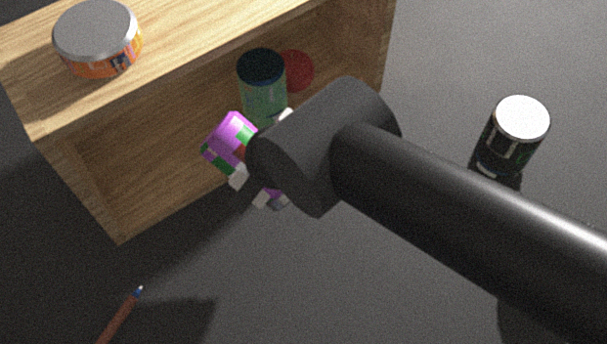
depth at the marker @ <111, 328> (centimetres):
70.1
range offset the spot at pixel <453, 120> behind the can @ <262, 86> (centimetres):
12.9
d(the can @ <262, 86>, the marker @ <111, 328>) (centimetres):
36.2
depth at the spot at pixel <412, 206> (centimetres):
33.3
